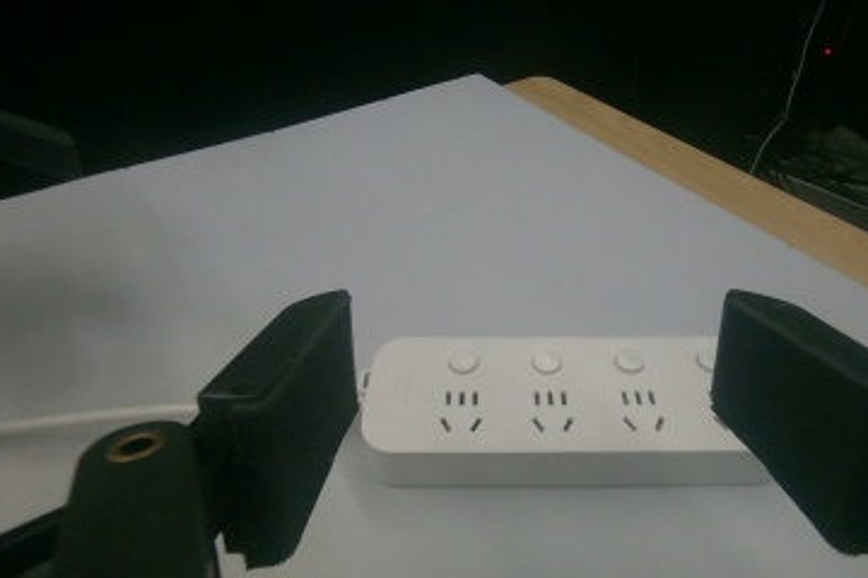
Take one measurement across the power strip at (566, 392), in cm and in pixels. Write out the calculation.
True size ~ 7.1 cm
Edge pixels: (566, 338), (566, 482)
Size in pixels = 482 - 338 = 144 px
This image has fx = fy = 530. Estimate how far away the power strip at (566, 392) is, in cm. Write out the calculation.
Depth = focal length * true size / size in pixels = 530 * 7.1 / 144 = 26.1 cm
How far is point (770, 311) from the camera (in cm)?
8.8
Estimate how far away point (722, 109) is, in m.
1.693
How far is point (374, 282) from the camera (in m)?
0.352
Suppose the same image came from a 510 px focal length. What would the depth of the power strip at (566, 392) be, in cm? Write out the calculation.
Depth = focal length * true size / size in pixels = 510 * 7.1 / 144 = 25.1 cm
